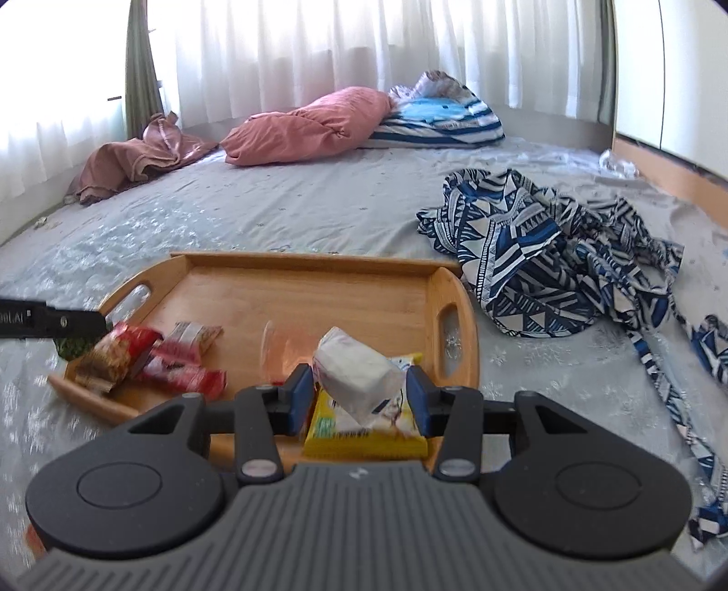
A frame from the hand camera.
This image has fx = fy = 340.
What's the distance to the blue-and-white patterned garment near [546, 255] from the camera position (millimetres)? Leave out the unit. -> 312
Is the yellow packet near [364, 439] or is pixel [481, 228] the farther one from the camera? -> pixel [481, 228]
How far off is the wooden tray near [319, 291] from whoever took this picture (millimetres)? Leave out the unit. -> 353
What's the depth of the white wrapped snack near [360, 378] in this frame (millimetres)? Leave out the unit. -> 139
